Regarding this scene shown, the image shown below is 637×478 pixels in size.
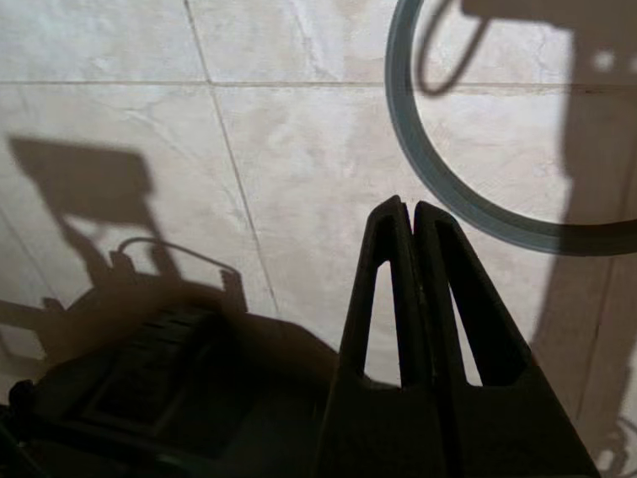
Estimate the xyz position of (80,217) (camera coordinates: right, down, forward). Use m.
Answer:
(-0.250, -0.023, 0.599)

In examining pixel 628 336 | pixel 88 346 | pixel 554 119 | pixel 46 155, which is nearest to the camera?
pixel 554 119

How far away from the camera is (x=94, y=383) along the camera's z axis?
51.4 centimetres

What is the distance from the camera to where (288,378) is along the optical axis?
2.022ft

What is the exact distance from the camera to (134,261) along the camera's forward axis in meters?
0.619

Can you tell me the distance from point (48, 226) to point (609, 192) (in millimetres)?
567

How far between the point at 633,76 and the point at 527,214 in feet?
0.413

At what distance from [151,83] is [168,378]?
10.31 inches

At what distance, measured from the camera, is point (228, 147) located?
0.466 m

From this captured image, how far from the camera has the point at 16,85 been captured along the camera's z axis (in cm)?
50.5

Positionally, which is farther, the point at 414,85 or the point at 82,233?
the point at 82,233

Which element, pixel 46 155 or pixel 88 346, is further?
pixel 88 346

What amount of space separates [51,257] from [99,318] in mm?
99

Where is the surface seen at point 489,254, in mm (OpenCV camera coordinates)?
(142, 12, 443)

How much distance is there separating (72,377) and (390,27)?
16.56 inches

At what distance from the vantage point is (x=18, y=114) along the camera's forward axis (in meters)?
0.530

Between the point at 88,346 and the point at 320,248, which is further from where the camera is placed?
the point at 88,346

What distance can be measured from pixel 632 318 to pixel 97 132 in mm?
492

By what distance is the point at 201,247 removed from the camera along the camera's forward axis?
566 millimetres

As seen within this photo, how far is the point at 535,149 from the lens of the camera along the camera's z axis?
14.61 inches

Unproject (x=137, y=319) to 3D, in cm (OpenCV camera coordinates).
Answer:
(-22.0, 9.9, 69.0)

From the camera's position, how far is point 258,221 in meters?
0.512

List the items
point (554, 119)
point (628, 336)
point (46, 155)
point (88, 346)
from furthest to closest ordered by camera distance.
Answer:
point (88, 346)
point (46, 155)
point (628, 336)
point (554, 119)
